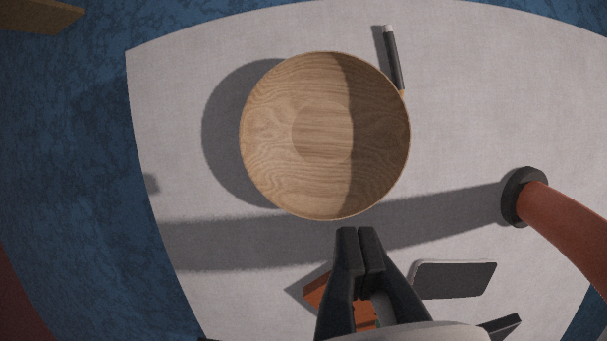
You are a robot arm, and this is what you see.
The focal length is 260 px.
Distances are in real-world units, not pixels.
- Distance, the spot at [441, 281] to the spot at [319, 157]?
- 9.9in
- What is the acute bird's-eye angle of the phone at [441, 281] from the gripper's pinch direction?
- 6 degrees
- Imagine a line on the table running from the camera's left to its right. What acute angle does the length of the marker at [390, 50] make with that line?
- 78 degrees
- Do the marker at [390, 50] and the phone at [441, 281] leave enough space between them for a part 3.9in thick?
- yes
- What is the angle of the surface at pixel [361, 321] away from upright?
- 90 degrees
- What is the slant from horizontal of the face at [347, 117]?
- 1 degree
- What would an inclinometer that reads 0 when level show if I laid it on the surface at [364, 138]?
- 23 degrees
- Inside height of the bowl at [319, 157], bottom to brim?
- 1.6in
